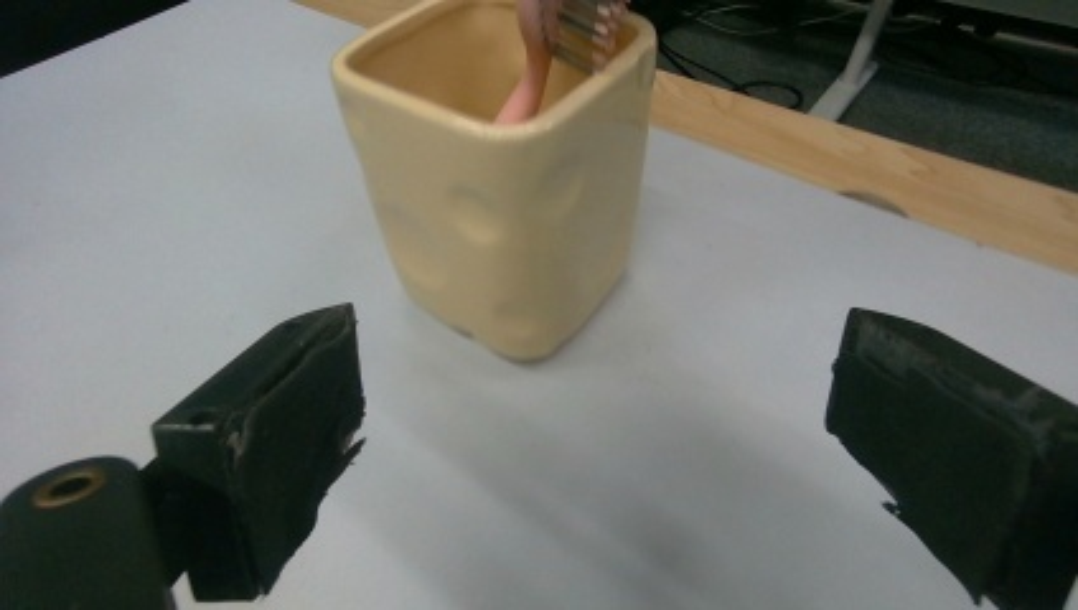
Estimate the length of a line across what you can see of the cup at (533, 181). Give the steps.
Actual size: about 9.5 cm
Opposite edges: (367, 181), (639, 181)
Apparent size = 639 - 367 = 272 px
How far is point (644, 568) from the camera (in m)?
0.175
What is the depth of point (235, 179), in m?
0.313
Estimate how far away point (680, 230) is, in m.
0.273
